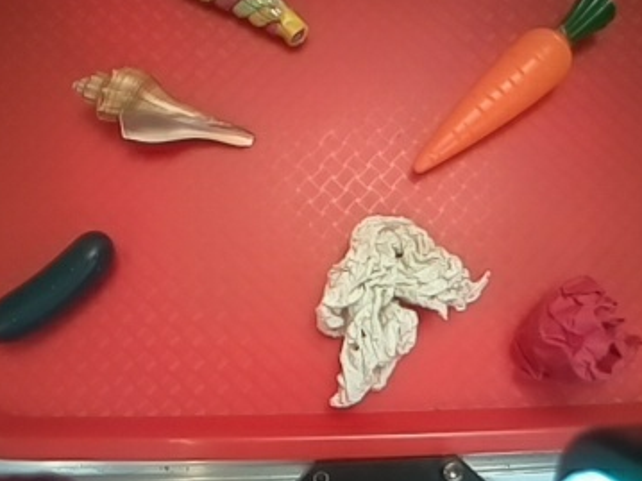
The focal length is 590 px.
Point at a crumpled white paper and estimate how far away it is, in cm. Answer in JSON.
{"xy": [390, 299], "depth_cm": 26.4}
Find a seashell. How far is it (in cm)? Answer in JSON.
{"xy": [156, 111], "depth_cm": 27.3}
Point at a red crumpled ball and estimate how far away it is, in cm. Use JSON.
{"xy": [576, 335], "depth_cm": 25.0}
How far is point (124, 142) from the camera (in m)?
0.291
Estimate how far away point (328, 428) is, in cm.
26.8
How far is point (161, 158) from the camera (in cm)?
29.0
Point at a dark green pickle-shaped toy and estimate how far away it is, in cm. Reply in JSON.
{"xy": [47, 288], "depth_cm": 26.7}
